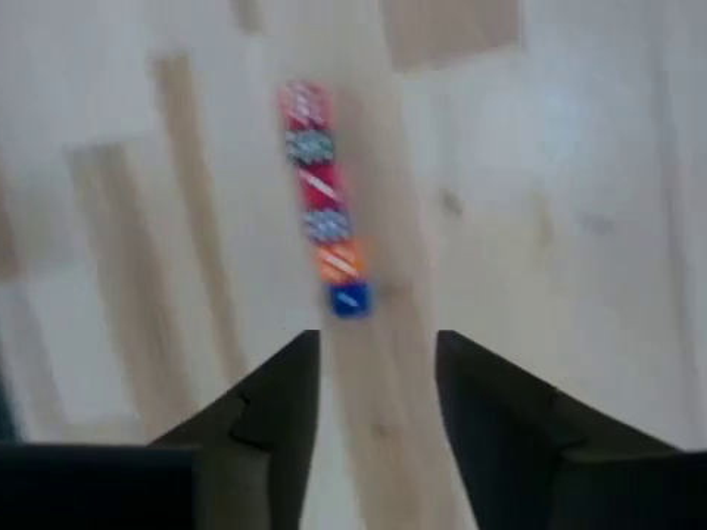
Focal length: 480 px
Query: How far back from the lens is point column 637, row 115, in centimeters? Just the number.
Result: 16.8
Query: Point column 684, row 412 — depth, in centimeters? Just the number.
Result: 18.1
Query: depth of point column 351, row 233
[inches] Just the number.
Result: 7.0
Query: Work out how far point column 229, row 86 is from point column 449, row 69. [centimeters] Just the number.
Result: 8.0
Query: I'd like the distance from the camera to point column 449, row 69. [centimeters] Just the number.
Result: 17.1
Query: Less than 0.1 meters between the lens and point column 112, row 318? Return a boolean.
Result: false
